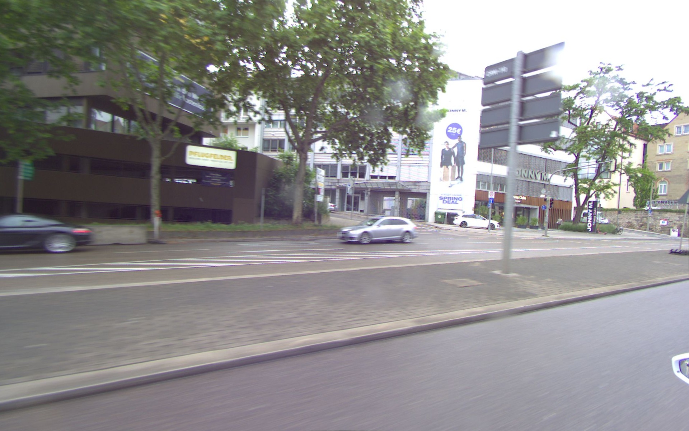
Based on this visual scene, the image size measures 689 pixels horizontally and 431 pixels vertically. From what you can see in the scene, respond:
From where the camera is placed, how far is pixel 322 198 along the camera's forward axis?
1236 inches

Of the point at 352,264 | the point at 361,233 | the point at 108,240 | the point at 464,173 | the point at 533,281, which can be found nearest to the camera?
the point at 533,281

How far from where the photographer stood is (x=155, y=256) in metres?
10.7

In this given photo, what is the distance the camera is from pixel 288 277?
6.73 meters

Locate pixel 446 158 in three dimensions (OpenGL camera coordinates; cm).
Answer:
(1212, 703, -4321)

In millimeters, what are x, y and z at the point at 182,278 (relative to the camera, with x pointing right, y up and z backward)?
(-3359, -1177, -7207)

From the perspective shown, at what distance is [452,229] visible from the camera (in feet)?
101

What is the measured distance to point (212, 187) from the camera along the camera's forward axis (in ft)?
81.4

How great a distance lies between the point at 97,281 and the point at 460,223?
34802mm

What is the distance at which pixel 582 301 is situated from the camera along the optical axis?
6544 mm

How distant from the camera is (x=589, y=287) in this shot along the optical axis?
7.33 metres

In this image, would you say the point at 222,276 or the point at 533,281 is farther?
the point at 533,281

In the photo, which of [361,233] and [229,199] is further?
[229,199]

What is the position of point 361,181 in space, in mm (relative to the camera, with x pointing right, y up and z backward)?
(1868, 4595, -45826)

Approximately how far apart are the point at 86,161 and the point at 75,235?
14.6 metres

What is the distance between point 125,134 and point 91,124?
4345mm

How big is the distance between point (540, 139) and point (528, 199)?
43861 mm

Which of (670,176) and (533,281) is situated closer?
(533,281)

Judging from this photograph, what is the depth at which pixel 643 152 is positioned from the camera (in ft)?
212

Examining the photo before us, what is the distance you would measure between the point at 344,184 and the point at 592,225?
2968cm

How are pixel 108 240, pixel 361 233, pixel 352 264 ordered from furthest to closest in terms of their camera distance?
pixel 361 233 > pixel 108 240 > pixel 352 264

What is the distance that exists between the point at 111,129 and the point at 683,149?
267 ft

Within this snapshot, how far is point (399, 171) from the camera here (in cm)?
4470
